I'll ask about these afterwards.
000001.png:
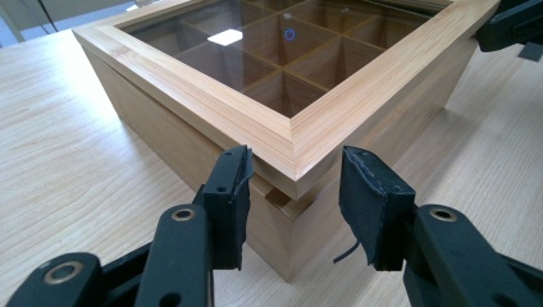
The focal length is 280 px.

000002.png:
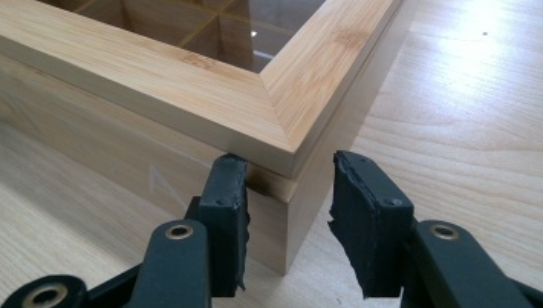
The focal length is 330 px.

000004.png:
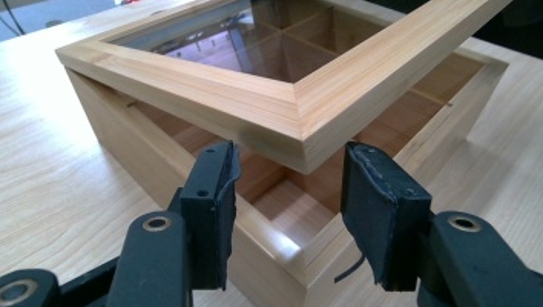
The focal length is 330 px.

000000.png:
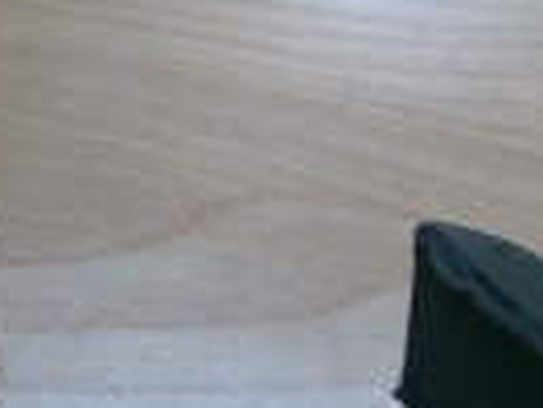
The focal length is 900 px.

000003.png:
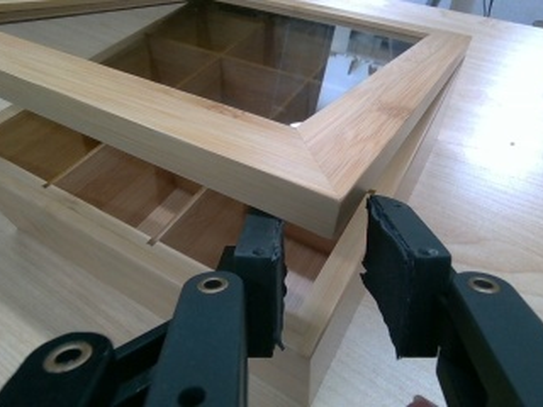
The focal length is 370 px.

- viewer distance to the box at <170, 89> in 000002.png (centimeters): 9.3
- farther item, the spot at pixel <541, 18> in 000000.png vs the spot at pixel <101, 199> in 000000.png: spot at pixel <541, 18> in 000000.png
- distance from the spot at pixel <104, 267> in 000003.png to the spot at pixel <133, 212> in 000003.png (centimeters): 5.5
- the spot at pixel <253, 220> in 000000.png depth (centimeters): 15.9
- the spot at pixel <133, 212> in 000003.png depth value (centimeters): 24.3
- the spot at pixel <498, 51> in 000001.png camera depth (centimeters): 34.5
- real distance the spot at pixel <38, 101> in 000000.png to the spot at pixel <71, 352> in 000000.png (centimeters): 5.3
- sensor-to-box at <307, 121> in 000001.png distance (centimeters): 10.5
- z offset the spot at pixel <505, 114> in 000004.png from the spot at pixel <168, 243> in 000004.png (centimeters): 25.9
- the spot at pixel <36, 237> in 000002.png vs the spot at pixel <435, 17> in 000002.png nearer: spot at pixel <36, 237> in 000002.png
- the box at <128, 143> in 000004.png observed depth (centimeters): 21.2
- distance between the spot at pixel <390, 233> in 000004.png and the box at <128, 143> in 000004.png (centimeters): 18.4
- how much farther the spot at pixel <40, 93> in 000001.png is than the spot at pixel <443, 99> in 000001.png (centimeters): 6.5
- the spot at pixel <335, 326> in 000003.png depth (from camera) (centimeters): 14.1
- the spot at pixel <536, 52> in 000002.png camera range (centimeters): 25.9
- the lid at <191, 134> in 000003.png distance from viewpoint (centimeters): 9.6
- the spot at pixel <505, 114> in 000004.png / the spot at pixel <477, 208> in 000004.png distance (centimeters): 13.1
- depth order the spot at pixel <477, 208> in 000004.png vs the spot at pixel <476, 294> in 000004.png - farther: spot at pixel <477, 208> in 000004.png
